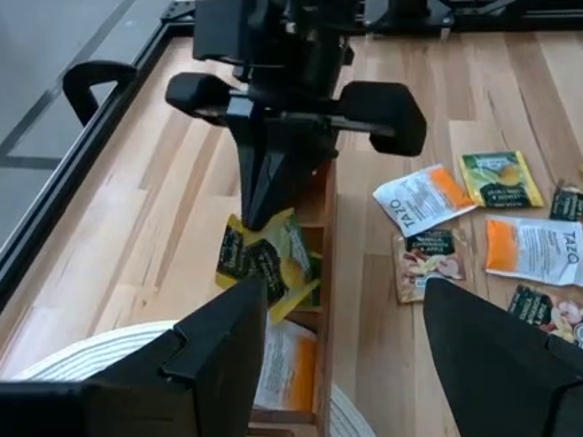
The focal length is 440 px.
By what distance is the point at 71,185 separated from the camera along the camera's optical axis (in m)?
0.489

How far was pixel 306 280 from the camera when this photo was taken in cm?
33.6

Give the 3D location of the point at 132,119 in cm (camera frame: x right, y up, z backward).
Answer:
(-20.3, 12.6, -56.6)

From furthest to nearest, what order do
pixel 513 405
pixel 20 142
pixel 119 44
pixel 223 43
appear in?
1. pixel 119 44
2. pixel 20 142
3. pixel 223 43
4. pixel 513 405

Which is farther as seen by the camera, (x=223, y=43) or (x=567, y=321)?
(x=567, y=321)

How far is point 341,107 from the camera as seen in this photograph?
0.834ft

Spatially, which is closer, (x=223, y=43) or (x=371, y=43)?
(x=223, y=43)

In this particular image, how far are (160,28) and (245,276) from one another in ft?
1.708

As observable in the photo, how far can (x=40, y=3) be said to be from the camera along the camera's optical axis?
2.973 meters

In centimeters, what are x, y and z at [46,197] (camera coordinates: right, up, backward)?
(-25.9, 2.2, -47.1)

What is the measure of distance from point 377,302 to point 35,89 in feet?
8.094

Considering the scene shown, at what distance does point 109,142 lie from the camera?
54.0 cm

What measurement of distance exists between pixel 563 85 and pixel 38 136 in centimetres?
210.9

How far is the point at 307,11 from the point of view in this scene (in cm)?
26.8

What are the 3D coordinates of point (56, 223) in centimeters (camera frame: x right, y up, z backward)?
(-24.3, -0.5, -46.3)

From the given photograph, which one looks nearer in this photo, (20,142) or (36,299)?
(36,299)

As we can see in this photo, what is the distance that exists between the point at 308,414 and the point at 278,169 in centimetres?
15.3

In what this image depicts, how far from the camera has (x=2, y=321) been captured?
392 millimetres

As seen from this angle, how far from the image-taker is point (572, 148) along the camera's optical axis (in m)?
0.441

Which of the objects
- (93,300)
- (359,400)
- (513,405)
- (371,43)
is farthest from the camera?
(371,43)

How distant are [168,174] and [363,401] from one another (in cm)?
31.9

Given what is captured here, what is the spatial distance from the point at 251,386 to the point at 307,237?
0.884 feet

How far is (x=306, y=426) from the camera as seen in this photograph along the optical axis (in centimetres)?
25.4
